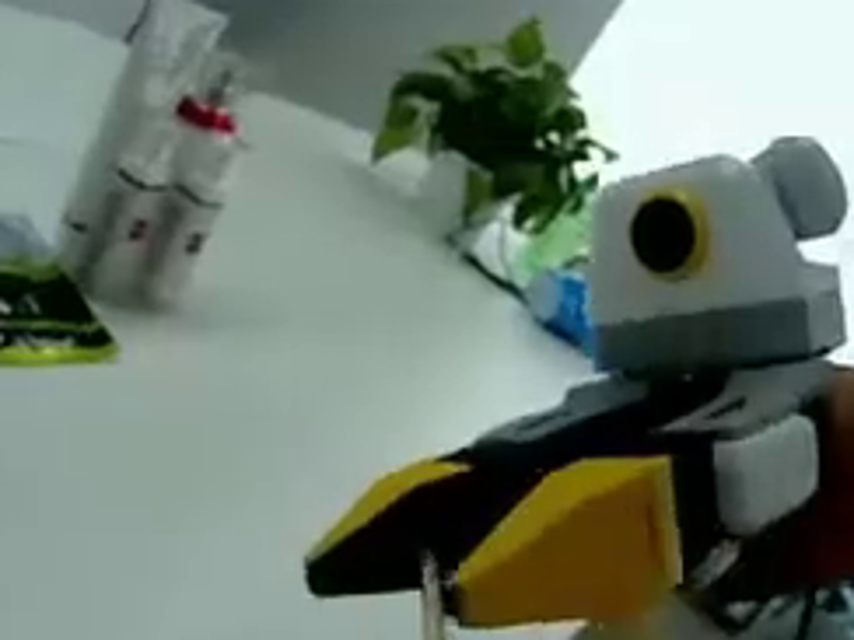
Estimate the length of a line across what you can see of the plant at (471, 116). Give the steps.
Actual size: about 36.7 cm
Edge pixels: (435, 49), (535, 233)
Apparent size = sqrt((535 - 435)^2 + (233 - 49)^2) = 209 px
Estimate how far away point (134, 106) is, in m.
0.388
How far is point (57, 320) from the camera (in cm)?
37.3
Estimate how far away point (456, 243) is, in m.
1.144
